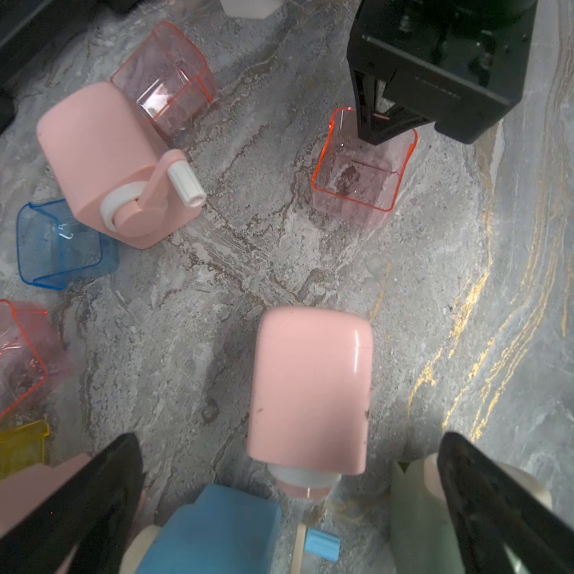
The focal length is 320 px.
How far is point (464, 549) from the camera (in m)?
0.083
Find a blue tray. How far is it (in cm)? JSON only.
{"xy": [58, 249], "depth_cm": 24.4}
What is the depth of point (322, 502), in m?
0.200
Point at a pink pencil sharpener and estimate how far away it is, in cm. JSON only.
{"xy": [311, 388], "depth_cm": 13.9}
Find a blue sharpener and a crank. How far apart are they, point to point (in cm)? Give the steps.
Blue sharpener: pixel (217, 531), depth ≈ 15.6 cm
Crank: pixel (157, 186), depth ≈ 16.3 cm
Gap in the image plane ≈ 16.2 cm
Depth gap = 16.3 − 15.6 = 0.7 cm
Total distance = √(gap in the image plane² + depth gap²) = √(16.2² + 0.7²) = 16.2 cm
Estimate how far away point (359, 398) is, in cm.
13.8
